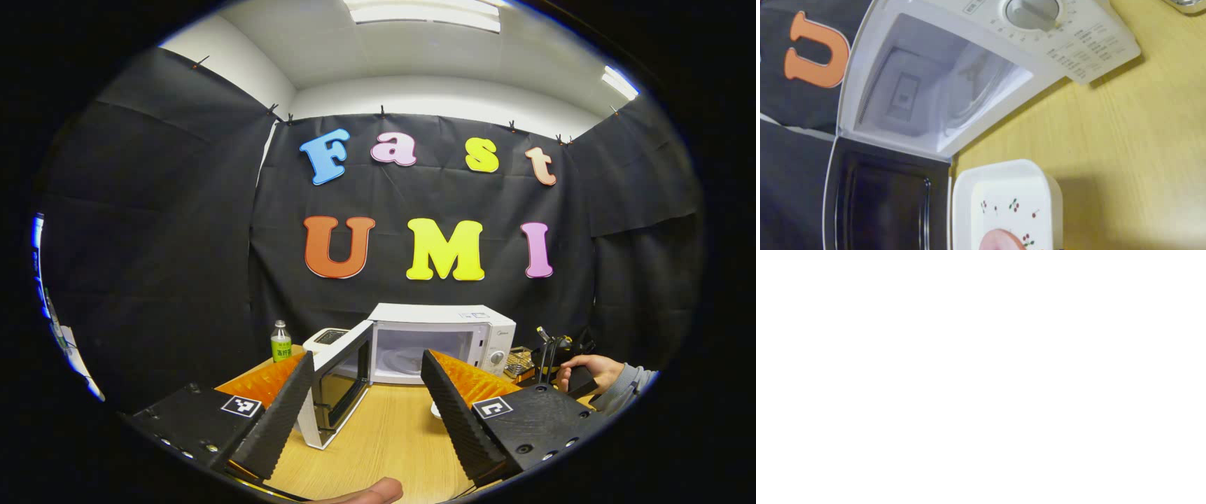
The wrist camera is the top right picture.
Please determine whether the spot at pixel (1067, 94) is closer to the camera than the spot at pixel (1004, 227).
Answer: No
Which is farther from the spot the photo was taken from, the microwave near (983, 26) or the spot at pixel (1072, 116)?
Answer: The spot at pixel (1072, 116)
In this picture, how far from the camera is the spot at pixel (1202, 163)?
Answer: 0.124 meters
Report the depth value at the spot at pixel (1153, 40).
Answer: 0.198 meters
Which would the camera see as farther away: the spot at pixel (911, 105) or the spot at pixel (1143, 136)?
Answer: The spot at pixel (911, 105)
